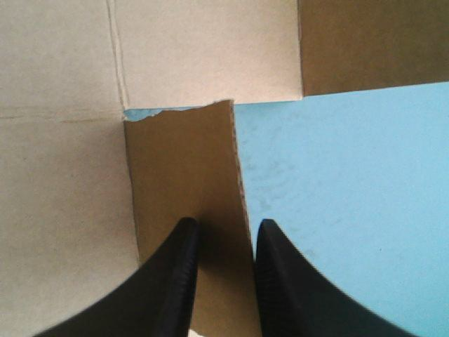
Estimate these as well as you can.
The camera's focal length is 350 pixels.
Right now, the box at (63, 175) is 8.1 centimeters from the gripper tips.
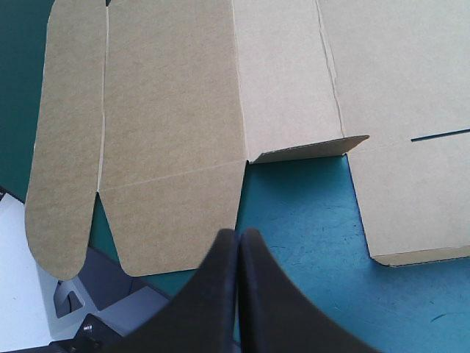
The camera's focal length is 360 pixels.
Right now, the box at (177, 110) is 32.2 centimeters from the gripper tips.
